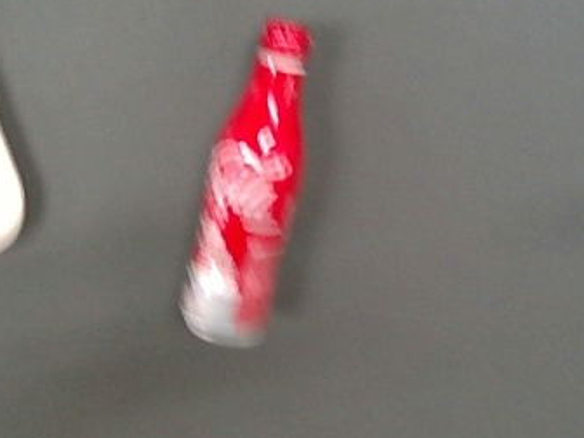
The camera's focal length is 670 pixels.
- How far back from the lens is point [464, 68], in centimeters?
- ~39.4 cm.
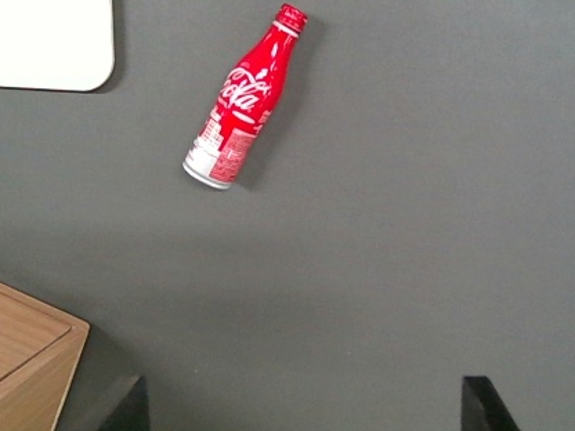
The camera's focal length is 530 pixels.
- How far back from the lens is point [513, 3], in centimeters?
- ~48.9 cm.
